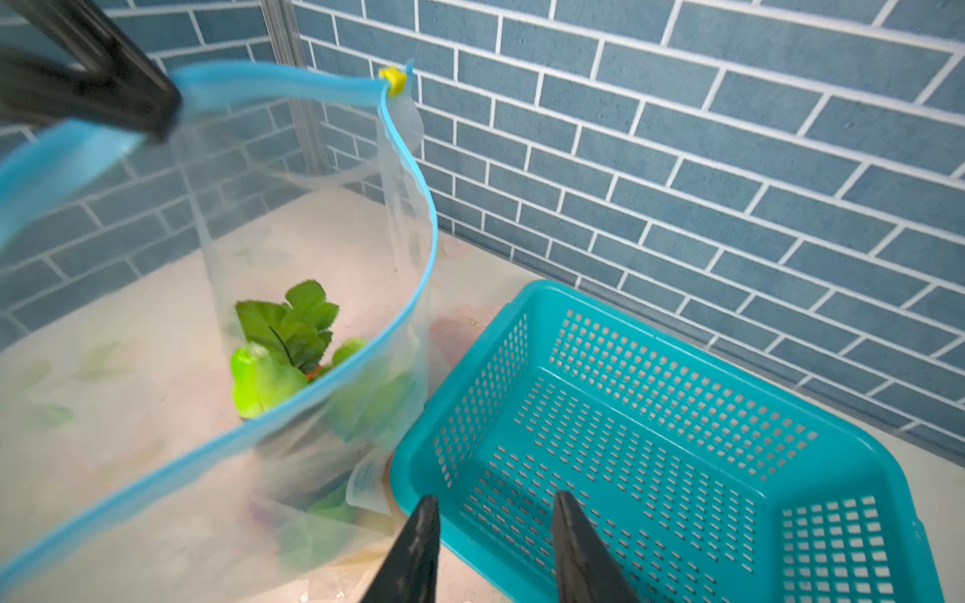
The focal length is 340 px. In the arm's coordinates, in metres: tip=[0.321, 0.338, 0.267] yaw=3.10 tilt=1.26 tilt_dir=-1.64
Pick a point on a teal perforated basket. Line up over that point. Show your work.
Teal perforated basket: at (742, 499)
Where the gripper would land: below the image
Error right in the image ≈ 0.296 m
Error up in the image ≈ 0.096 m
Image right, in the arm's axes = (cos(yaw), sin(yaw)) = (cos(3.10), sin(3.10)) = (-0.999, 0.042)
Image up, in the arm's axes = (-sin(yaw), cos(yaw)) = (-0.042, -0.999)
Move = error right · image right + error up · image up = 0.296 · (-0.999, 0.042) + 0.096 · (-0.042, -0.999) = (-0.300, -0.083) m
New position = tip + move = (0.321, 0.338) + (-0.300, -0.083) = (0.021, 0.255) m
Length of the move = √((-0.300)² + (-0.083)²) = 0.311 m
Lined up already (within 0.02 m)? 0.311 ≥ 0.02, so no
